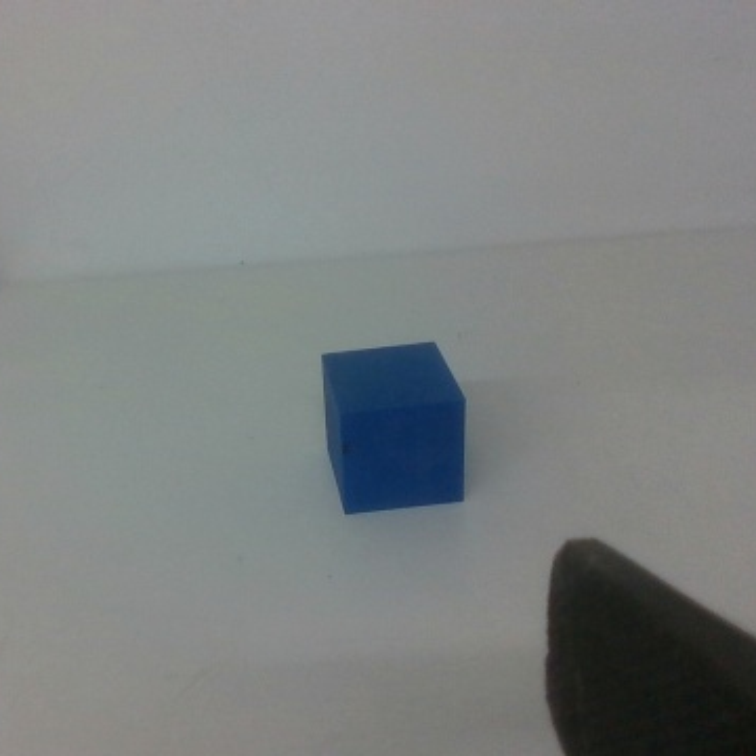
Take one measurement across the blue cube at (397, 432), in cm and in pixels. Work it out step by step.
Physical size ~ 6.8 cm
Opposite edges: (388, 347), (406, 507)
Size in the image = sqrt((406 - 388)**2 + (507 - 347)**2) = 161 px
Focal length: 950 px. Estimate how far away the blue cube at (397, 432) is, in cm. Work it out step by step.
Depth = focal length * physical size / size in the image = 950 * 6.8 / 161 = 40.1 cm
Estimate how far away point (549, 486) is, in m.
0.403
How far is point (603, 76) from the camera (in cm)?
57.2
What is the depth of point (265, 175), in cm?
61.5
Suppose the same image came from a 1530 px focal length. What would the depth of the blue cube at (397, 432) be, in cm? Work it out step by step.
Depth = focal length * physical size / size in the image = 1530 * 6.8 / 161 = 64.6 cm
